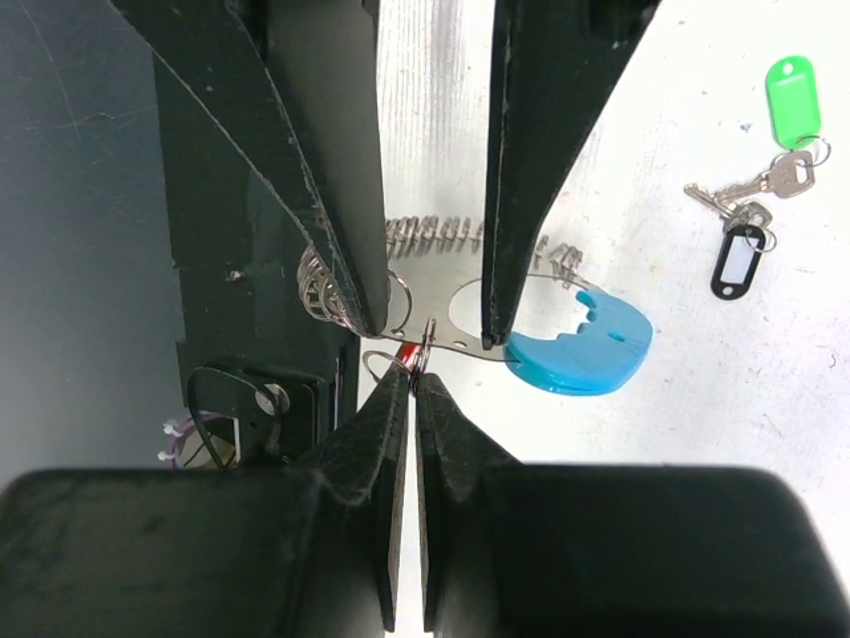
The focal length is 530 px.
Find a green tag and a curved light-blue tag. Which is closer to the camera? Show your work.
Green tag: at (792, 92), depth ≈ 28.4 cm
Curved light-blue tag: at (591, 362), depth ≈ 16.8 cm
Depths: 16.8 < 28.4
Closer to the camera: curved light-blue tag
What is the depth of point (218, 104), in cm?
7.7
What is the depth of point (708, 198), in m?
0.314
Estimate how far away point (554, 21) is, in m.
0.062
